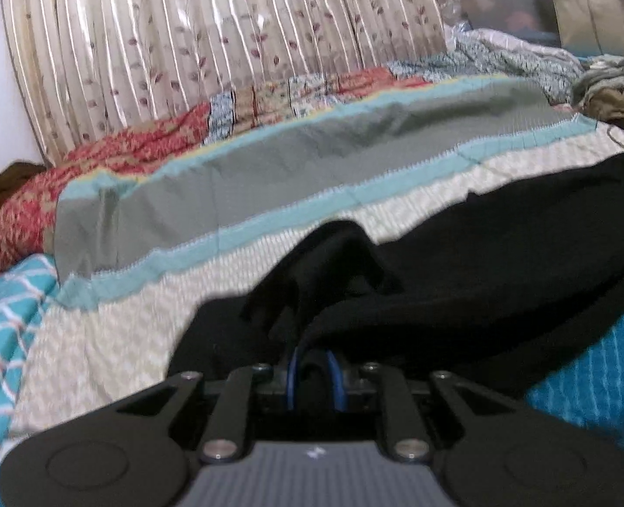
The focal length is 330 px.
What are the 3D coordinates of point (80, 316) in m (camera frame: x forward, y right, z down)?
(0.477, -0.424, 0.105)

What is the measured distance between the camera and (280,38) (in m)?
1.231

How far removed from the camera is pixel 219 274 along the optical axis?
0.433 m

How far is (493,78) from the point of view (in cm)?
71.7

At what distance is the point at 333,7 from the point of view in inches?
47.26

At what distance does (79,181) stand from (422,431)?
94.9cm

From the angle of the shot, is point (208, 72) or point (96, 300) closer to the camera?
point (96, 300)

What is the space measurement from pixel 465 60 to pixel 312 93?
69.7 cm

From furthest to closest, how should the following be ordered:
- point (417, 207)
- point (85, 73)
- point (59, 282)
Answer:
point (85, 73), point (59, 282), point (417, 207)

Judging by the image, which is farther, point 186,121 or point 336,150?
point 186,121

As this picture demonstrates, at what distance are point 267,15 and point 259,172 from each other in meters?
1.015

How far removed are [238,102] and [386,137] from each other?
0.614 meters

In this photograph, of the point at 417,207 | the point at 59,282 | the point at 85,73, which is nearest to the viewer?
the point at 417,207

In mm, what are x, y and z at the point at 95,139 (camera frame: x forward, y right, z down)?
(1193, -993, -545)

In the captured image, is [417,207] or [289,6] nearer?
[417,207]

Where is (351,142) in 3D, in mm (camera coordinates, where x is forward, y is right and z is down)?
(699, 86, -251)

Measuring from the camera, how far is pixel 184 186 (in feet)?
2.260

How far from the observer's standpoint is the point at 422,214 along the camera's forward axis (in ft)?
1.350

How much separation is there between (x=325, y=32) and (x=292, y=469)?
1.620 m

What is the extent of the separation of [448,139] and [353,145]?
21.1cm

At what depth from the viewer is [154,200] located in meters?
0.674

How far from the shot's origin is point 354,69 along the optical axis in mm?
1381

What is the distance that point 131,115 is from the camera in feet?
3.955
